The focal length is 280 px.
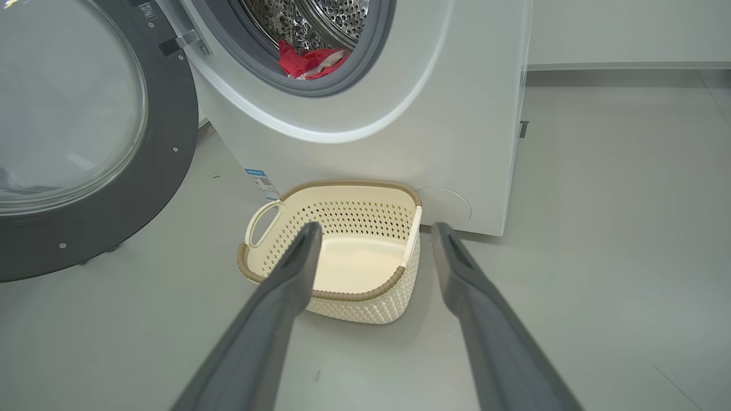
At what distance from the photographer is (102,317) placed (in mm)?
567

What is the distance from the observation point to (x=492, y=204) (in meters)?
0.391

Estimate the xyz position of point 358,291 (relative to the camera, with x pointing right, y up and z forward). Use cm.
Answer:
(-0.6, -13.9, 45.0)

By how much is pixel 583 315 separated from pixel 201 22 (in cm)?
64.0

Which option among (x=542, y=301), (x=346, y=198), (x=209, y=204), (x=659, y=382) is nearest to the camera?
(x=659, y=382)

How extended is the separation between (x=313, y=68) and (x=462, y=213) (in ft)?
1.011

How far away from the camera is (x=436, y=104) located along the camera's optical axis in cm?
31.6

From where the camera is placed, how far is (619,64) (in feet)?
2.075

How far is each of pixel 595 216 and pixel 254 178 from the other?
638 millimetres

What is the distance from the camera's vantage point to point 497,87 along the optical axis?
275 millimetres

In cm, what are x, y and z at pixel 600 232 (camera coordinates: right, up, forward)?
(35.9, -4.1, 41.3)

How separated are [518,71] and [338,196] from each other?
32.1 centimetres

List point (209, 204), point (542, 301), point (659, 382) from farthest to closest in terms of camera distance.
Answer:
1. point (209, 204)
2. point (542, 301)
3. point (659, 382)

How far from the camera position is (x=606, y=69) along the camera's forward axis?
25.73 inches

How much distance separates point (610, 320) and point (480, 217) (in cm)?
19.8

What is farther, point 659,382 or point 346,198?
point 346,198

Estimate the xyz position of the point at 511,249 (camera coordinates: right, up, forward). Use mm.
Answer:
(231, -69, 435)

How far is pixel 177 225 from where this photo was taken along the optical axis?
74.1 cm

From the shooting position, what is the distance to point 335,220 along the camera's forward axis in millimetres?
534

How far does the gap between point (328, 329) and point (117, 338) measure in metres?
0.427

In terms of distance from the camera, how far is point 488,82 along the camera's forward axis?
0.275 m

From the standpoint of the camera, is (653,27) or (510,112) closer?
(510,112)
